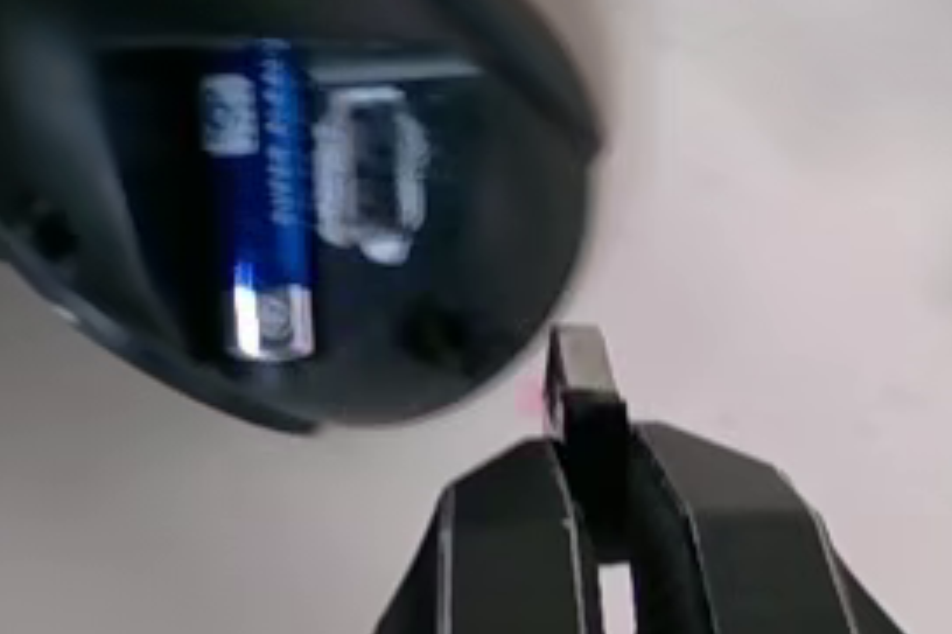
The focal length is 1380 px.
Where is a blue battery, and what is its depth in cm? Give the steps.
Position in the image: (253, 89)
Edges: (252, 43), (265, 362)
Size in the image = sqrt((265 - 252)**2 + (362 - 43)**2) = 319 px
Physical size ~ 3.4 cm
Depth = focal length * physical size / size in the image = 1380 * 3.4 / 319 = 14.7 cm
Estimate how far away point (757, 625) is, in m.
0.07
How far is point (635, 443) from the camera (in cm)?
9.1
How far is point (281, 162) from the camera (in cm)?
13.9
